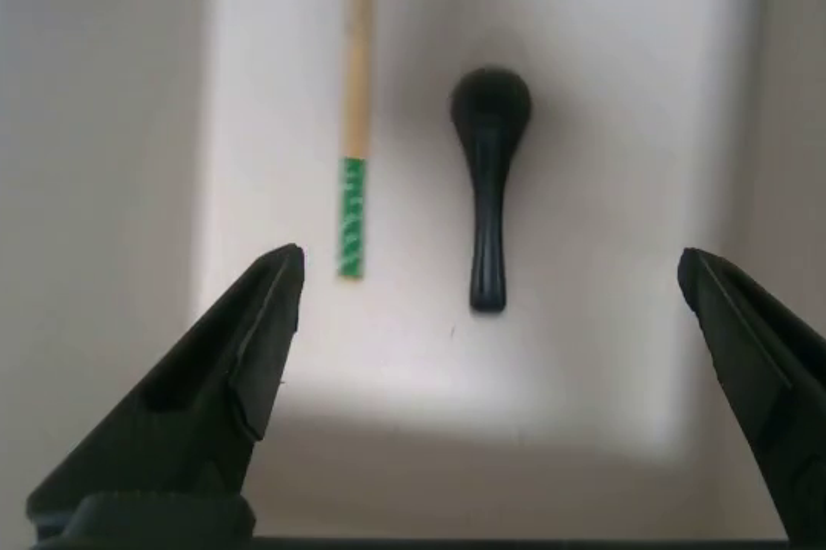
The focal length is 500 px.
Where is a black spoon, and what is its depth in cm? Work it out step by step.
Pixel: (488, 182)
Edges: (472, 308), (494, 68)
Size in pixels = sqrt((494 - 472)^2 + (308 - 68)^2) = 241 px
True size: about 14.3 cm
Depth = focal length * true size / size in pixels = 500 * 14.3 / 241 = 29.7 cm
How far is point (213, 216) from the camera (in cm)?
31.9
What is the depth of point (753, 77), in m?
0.283
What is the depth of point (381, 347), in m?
0.320
